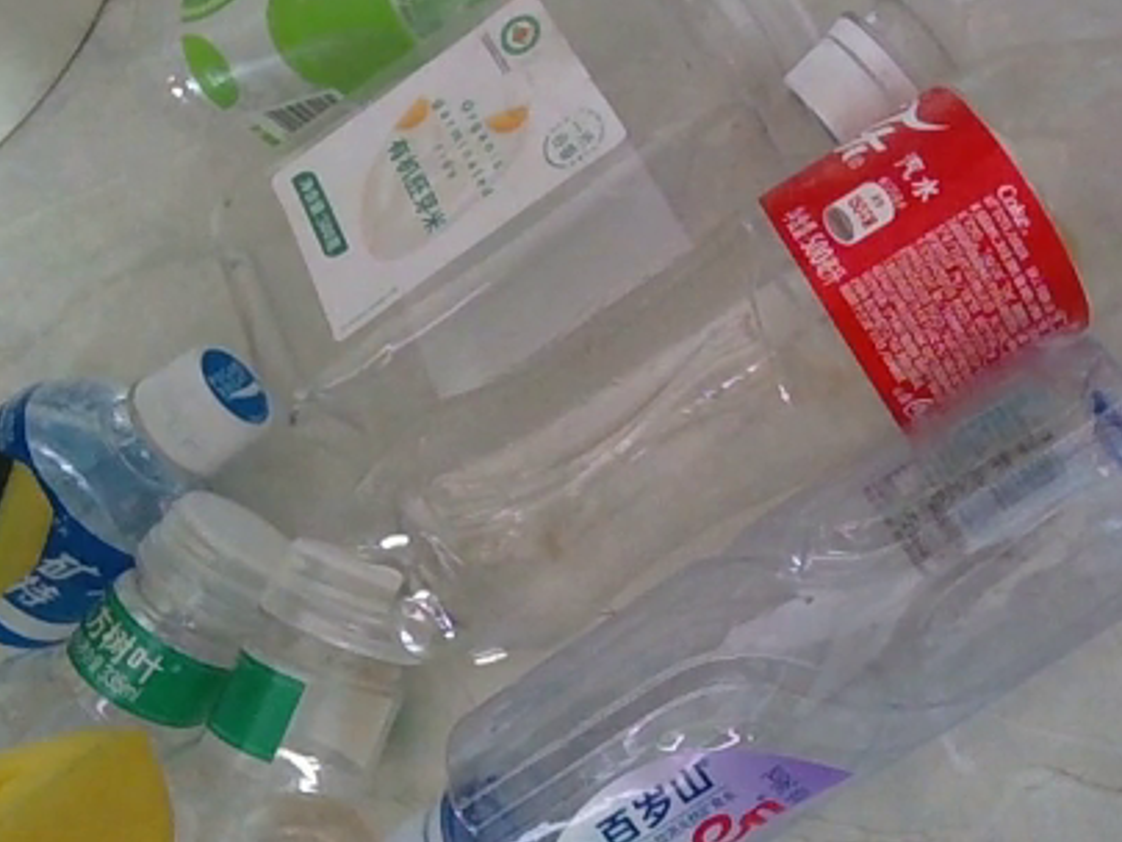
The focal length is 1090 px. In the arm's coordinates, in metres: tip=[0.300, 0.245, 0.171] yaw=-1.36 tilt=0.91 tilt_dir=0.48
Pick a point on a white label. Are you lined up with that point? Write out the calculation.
White label: at (508, 114)
Going straight down, the gripper lands at: (952, 811)
Offset right in the image ≈ -0.086 m
Offset up in the image ≈ 0.163 m
Image right, in the arm's axes = (cos(yaw), sin(yaw)) = (cos(-1.36), sin(-1.36)) = (0.209, -0.978)
Image up, in the arm's axes = (-sin(yaw), cos(yaw)) = (0.978, 0.209)
Move = offset right × image right + offset up × image up = -0.086 × (0.209, -0.978) + 0.163 × (0.978, 0.209) = (0.141, 0.118) m
Target = tip + move = (0.300, 0.245) + (0.141, 0.118) = (0.441, 0.363) m
Length of the move = √(0.141² + 0.118²) = 0.184 m
Lined up (within 0.02 m)? 0.184 ≥ 0.02, so no
